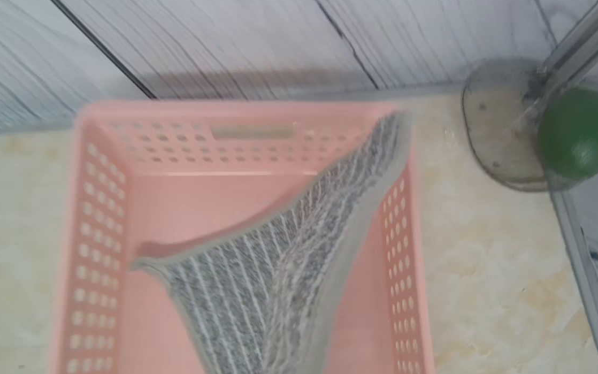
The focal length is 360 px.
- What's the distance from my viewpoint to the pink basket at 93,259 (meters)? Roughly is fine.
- The depth is 0.27 m.
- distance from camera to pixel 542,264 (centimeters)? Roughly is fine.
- I'd estimate 34 cm.
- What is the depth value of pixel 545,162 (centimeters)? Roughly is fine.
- I'd estimate 36 cm.
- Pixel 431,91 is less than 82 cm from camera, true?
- Yes
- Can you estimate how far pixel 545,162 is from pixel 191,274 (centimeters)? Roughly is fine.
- Best guess: 36 cm.
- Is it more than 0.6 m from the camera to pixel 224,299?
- No
